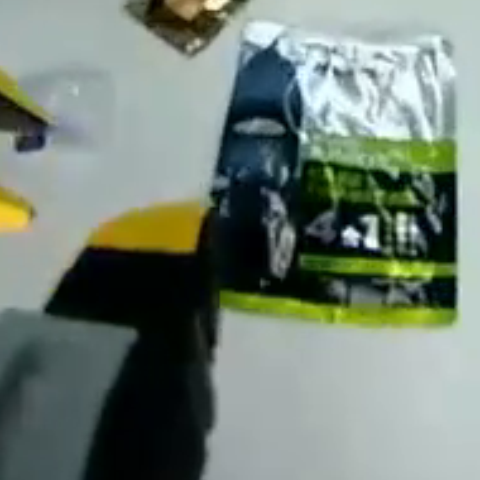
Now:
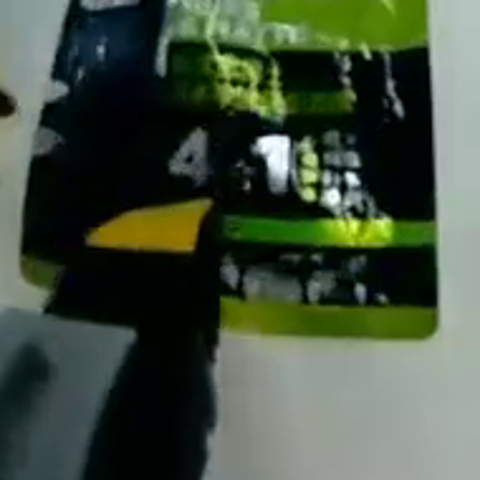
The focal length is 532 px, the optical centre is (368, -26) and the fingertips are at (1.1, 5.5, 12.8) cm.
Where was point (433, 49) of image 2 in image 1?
[459, 173]
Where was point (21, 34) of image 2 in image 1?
[184, 141]
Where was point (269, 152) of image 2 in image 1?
[367, 224]
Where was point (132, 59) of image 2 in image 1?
[278, 167]
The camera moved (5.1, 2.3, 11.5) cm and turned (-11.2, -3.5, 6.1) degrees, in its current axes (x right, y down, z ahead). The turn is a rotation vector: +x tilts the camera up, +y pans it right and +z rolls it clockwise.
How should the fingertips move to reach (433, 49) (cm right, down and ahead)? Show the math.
Match in image 1: (459, 173)
Lens distortion: too large to triangulate
Depth by eye: about 15.1 cm
Right of the camera = (x - centre x) * depth / focal length = (433 - 368) * 15.1 / 532 = 1.8 cm
Down from the camera = (y - centre y) * depth / focal length = (49 - (-26)) * 15.1 / 532 = 2.1 cm
Offset = (right, down, depth) - fingertips = (1.8, 2.1, 15.1) - (1.1, 5.5, 12.8) = (0.7, -3.4, 2.3) cm
Between the fingers? no
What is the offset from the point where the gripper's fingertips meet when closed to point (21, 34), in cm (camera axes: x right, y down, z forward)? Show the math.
Match in image 1: (184, 141)
Lens distortion: too large to triangulate
Depth by eye: about 15.8 cm
Right of the camera: about -12.3 cm
Down from the camera: about 2.1 cm
Offset = (right, down, depth) - fingertips = (-12.3, 2.1, 15.8) - (1.1, 5.5, 12.8) = (-13.4, -3.4, 3.0) cm
Between the fingers? no
